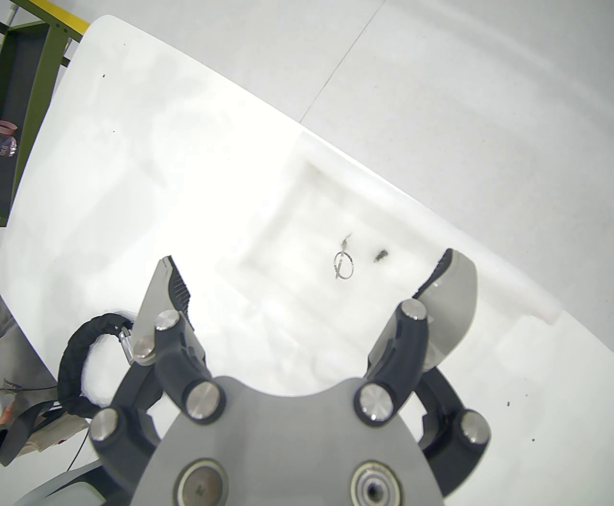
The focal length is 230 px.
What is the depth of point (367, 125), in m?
0.825
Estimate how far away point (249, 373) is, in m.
0.278
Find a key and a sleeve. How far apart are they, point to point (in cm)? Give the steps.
Key: at (344, 258), depth: about 23.1 cm
Sleeve: at (76, 344), depth: about 33.2 cm
Difference across the image: about 41.7 cm
Depth difference = 33.2 - 23.1 = 10.1 cm
Straight-line distance = sqrt(difference across the image^2 + depth difference^2) = sqrt(41.7^2 + 10.1^2) = 42.9 cm
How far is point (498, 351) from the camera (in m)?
0.208
